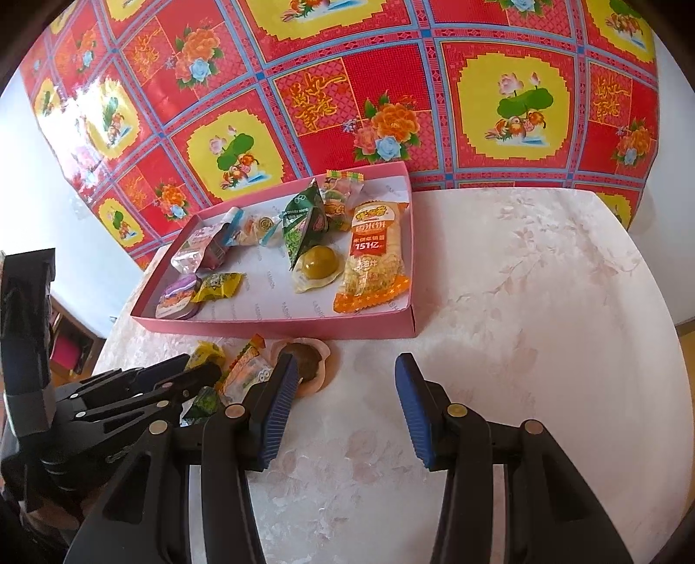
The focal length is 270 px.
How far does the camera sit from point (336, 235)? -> 23.1 centimeters
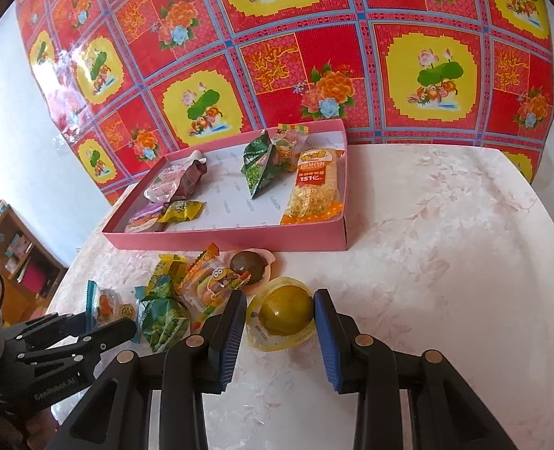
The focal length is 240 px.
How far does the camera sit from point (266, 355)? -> 12.5 centimeters
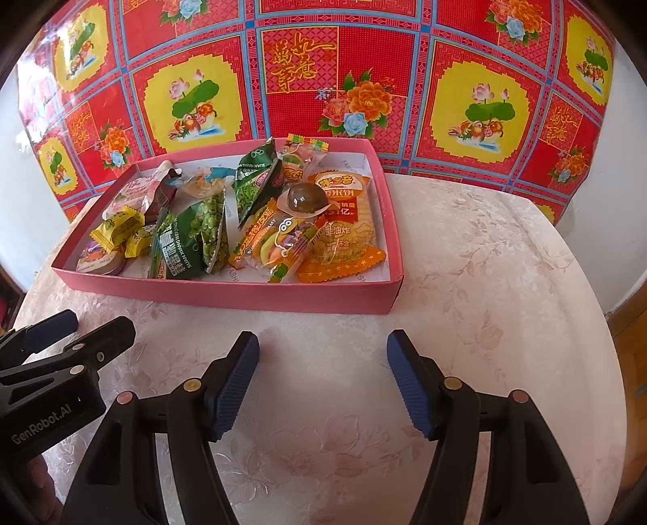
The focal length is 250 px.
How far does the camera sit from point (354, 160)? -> 22.1 centimeters
